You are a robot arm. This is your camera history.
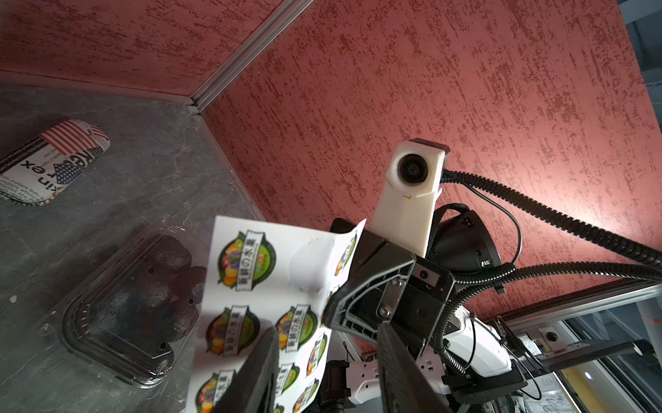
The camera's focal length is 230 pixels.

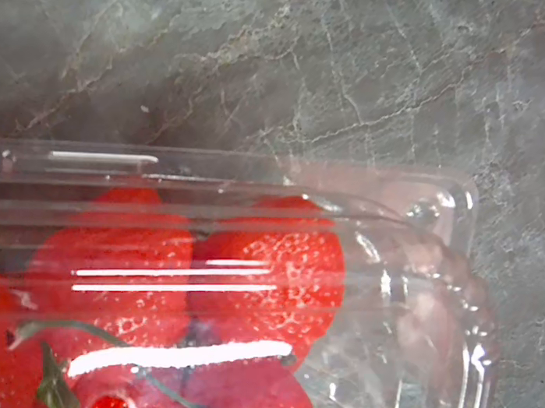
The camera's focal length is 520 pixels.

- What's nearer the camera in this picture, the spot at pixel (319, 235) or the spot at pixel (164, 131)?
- The spot at pixel (319, 235)
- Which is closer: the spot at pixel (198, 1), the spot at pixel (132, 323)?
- The spot at pixel (132, 323)
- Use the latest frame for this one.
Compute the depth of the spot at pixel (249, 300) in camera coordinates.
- ~5.1 inches
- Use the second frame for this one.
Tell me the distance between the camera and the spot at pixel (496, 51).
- ~10.3 inches
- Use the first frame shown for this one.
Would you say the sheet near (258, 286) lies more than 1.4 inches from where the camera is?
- Yes
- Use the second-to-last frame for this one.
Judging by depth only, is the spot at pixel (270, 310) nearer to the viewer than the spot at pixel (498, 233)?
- Yes
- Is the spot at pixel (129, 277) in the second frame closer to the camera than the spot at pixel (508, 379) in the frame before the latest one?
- Yes
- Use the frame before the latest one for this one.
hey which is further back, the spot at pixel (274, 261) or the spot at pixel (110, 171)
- The spot at pixel (110, 171)
